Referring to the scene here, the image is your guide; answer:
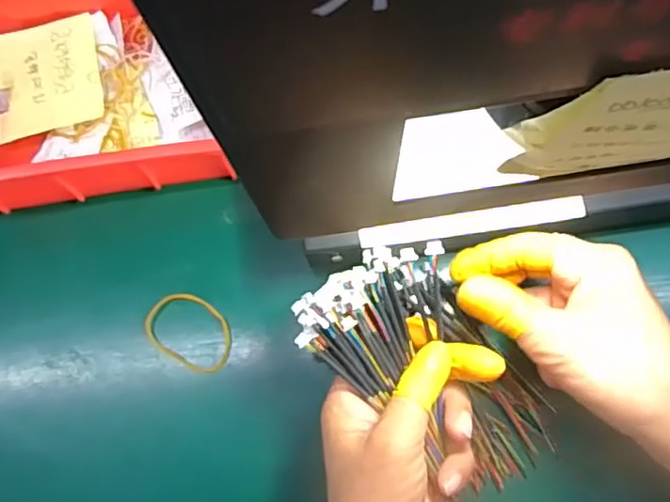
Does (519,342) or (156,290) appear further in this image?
(156,290)

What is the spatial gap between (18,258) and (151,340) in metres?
0.104

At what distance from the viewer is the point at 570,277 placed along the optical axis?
278 mm

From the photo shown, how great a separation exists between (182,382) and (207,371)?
16mm

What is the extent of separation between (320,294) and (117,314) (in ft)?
0.461

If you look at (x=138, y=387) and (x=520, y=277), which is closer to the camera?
(x=520, y=277)

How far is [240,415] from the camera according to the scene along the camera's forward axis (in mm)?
347

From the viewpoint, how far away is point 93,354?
0.364 m

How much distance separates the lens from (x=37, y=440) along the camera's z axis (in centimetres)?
35.4

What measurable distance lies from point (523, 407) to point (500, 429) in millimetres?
18

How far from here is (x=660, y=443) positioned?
0.837 ft

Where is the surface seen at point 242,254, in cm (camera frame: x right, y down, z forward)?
(-5.7, 0.2, 37.3)

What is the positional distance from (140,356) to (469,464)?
197mm

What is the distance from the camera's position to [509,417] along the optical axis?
1.088 feet

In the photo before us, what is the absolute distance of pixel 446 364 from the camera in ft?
0.943

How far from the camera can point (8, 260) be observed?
1.249ft

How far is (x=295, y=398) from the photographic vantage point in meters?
0.350

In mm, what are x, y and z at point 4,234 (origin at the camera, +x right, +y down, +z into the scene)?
(-210, -10, 385)

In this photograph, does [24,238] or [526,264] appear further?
[24,238]

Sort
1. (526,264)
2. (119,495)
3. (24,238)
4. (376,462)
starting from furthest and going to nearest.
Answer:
(24,238)
(119,495)
(526,264)
(376,462)

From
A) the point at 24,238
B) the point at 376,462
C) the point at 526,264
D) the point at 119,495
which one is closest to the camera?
the point at 376,462

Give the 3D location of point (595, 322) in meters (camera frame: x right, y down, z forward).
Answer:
(0.115, 0.032, 0.266)

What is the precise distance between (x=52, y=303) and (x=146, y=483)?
0.124m
